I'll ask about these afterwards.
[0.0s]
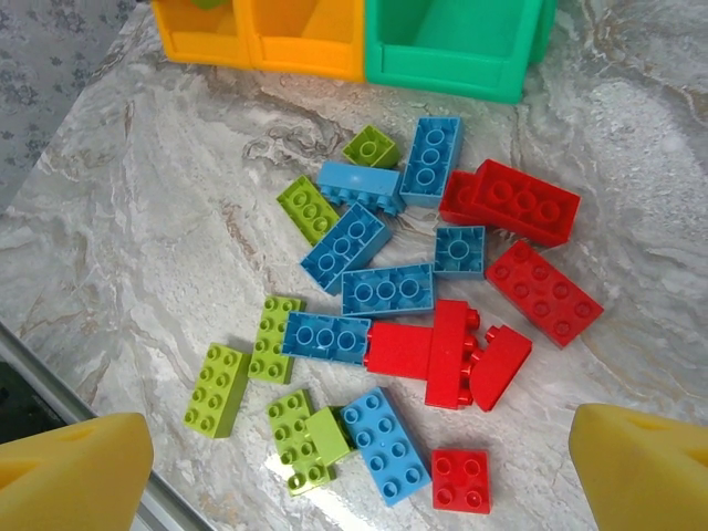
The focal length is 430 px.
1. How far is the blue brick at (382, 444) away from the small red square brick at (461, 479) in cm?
5.0 centimeters
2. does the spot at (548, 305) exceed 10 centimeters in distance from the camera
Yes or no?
yes
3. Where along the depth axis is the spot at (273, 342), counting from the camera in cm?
32.4 centimeters
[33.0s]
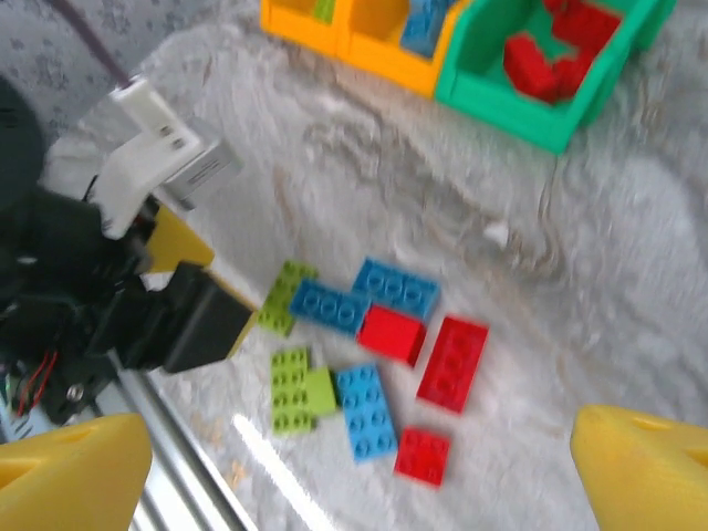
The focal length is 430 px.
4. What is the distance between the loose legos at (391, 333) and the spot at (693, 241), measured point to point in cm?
22.5 centimeters
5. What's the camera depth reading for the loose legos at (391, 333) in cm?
30.9 centimeters
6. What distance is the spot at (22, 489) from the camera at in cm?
6.2 centimeters
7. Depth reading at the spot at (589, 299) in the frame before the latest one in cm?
24.8 centimeters
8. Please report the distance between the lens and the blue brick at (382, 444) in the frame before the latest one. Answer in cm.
26.5 centimeters
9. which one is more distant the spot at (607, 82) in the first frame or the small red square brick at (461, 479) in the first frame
the spot at (607, 82) in the first frame
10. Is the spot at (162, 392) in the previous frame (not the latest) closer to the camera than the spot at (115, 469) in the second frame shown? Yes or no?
no
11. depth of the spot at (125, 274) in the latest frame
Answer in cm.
21.9 centimeters
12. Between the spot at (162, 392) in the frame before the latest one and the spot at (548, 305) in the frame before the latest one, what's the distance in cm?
30.6 centimeters
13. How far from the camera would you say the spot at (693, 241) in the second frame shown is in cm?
30.5 centimeters
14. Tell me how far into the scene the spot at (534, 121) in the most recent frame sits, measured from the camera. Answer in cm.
33.2 centimeters
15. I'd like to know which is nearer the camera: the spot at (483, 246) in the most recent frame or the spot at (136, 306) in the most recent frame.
the spot at (136, 306) in the most recent frame
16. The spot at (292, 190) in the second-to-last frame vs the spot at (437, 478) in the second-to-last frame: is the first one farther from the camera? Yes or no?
yes
